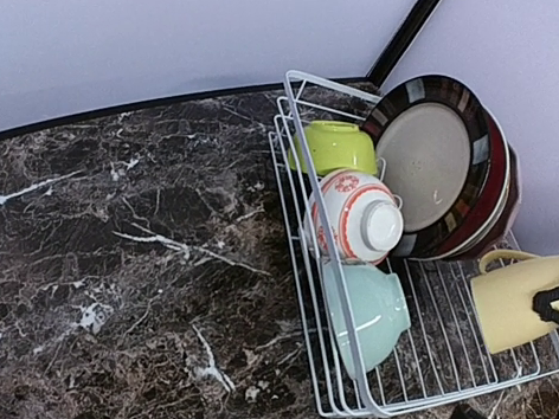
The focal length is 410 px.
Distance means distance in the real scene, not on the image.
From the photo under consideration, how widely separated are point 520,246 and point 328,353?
59.4cm

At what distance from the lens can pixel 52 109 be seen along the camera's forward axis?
450 mm

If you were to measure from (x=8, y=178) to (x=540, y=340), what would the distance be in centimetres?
78.7

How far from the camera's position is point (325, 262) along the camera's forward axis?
0.349 m

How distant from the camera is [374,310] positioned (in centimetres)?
32.1

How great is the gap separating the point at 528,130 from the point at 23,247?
844mm

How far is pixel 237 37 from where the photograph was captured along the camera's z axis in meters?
0.567

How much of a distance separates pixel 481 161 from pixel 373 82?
593mm

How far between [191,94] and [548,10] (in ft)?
2.211

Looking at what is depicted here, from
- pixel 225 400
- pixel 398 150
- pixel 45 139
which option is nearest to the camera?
pixel 225 400

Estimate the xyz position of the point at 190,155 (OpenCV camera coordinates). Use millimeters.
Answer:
(-110, -67, 492)

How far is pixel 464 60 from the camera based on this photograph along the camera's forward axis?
2.480 ft

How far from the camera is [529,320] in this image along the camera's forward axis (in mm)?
312

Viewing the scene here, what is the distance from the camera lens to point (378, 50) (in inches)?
33.10

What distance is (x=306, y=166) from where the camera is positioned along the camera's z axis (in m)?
0.419

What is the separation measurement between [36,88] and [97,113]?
3.52 inches

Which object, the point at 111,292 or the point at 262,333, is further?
the point at 262,333

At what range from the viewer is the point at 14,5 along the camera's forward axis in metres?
0.314

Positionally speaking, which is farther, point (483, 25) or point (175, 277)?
point (483, 25)

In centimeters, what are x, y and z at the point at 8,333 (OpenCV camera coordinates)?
(-22.9, 10.3, 28.0)

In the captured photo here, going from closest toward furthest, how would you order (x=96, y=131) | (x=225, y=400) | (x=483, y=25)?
(x=225, y=400) < (x=96, y=131) < (x=483, y=25)

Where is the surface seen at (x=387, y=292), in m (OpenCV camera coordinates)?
(0.092, 0.070, 0.333)

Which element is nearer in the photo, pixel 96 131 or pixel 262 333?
pixel 262 333
